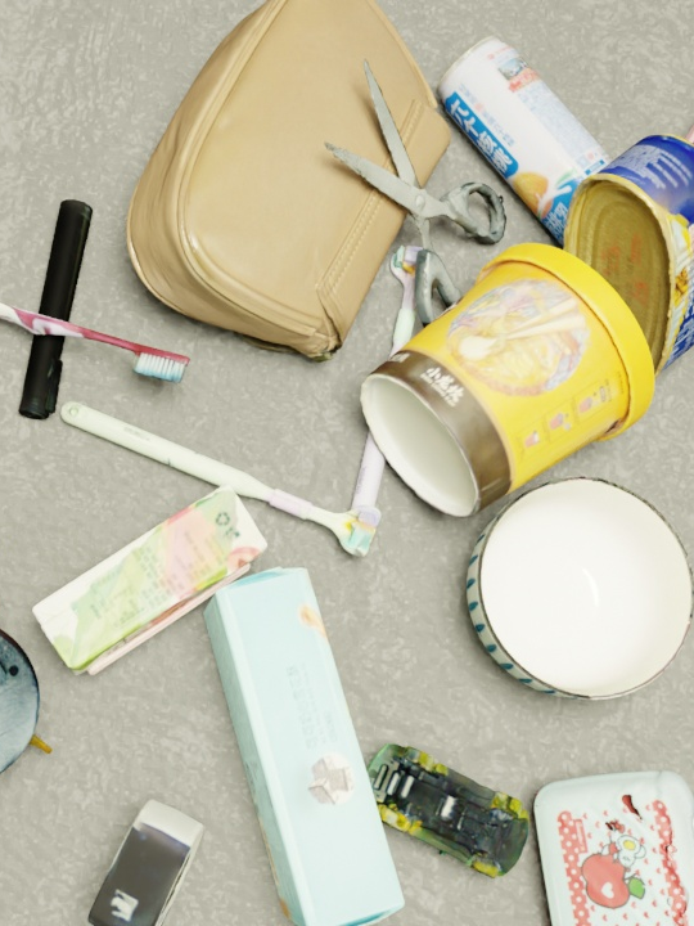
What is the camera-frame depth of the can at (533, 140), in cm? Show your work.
Edge pixels: (446, 70), (568, 213)
True size across the line of sight ≈ 11.4 cm
Apparent size = √((568 - 446)² + (213 - 70)²) = 188 px
Focal length ≈ 1180 px
Depth = focal length × true size / apparent size = 1180 × 11.4 / 188 = 71.6 cm
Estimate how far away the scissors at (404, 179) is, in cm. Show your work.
Edge pixels: (364, 72), (506, 213)
True size across the line of sight ≈ 11.3 cm
Apparent size = √((506 - 364)² + (213 - 72)²) = 200 px
Depth = focal length × true size / apparent size = 1180 × 11.3 / 200 = 66.7 cm
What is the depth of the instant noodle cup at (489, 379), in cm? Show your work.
Edge pixels: (407, 487), (616, 290)
True size across the line of sight ≈ 15.5 cm
Apparent size = √((616 - 407)² + (487 - 290)²) = 287 px
Depth = focal length × true size / apparent size = 1180 × 15.5 / 287 = 63.7 cm
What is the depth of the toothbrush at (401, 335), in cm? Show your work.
Edge pixels: (411, 245), (368, 520)
True size across the line of sight ≈ 16.2 cm
Apparent size = √((411 - 368)² + (520 - 245)²) = 278 px
Depth = focal length × true size / apparent size = 1180 × 16.2 / 278 = 68.8 cm
